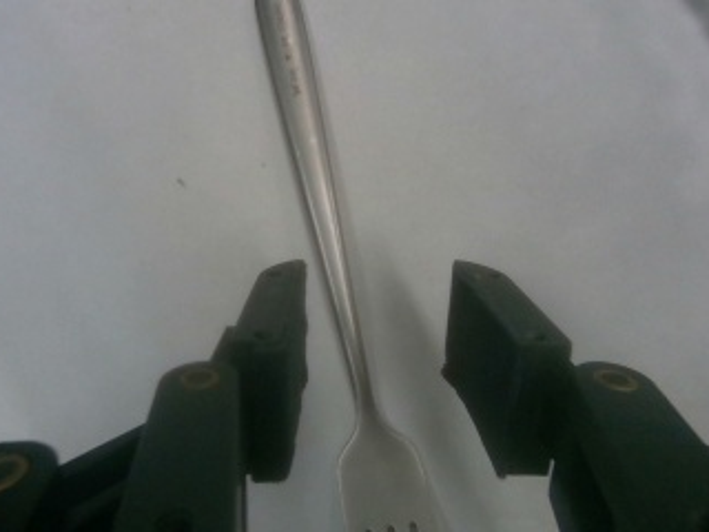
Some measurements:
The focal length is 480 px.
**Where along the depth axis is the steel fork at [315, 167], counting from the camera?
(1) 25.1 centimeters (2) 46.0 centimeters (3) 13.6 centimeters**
3

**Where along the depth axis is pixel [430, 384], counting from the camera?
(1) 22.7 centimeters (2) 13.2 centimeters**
2

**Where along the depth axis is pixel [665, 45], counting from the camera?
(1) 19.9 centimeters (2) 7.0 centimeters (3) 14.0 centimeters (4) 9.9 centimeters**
3

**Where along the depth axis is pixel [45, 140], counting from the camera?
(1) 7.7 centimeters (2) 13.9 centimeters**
2

